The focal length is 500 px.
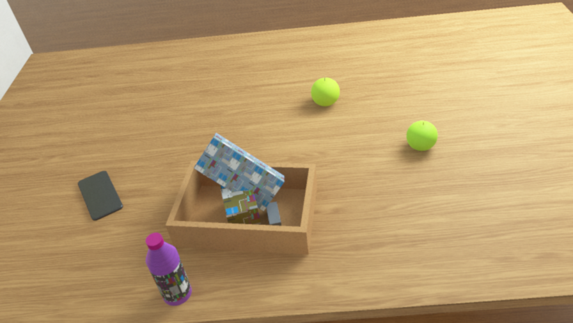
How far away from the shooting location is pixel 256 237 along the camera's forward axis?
3.405 feet

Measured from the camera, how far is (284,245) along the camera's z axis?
1044 millimetres

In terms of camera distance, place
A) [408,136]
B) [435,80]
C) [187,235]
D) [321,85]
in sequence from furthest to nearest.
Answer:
1. [435,80]
2. [321,85]
3. [408,136]
4. [187,235]

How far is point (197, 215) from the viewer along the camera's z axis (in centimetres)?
116.2

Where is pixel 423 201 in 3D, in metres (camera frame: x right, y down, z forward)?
(0.312, 0.091, 1.133)

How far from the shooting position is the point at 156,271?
2.998 ft

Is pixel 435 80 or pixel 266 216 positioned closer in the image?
pixel 266 216

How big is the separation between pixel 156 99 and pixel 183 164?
1.082 feet

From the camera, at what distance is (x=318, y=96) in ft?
4.53

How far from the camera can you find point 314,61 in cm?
160.4

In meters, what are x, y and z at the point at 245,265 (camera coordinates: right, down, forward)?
(-0.086, 0.219, 1.049)

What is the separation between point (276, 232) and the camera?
1.02m

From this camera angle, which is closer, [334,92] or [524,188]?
[524,188]

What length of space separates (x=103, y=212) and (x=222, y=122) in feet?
1.35

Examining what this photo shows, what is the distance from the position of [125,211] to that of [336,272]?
0.53m

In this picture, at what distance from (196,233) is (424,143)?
0.58 meters

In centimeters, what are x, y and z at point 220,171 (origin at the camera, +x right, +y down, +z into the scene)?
(-14.4, 2.2, 108.0)

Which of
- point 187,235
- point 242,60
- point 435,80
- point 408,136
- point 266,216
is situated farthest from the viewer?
point 242,60

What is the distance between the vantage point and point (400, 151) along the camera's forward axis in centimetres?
126.0

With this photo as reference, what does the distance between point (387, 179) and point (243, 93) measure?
54.9 cm

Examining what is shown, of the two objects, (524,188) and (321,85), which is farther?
(321,85)

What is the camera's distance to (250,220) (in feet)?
3.52

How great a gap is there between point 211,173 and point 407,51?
844 mm
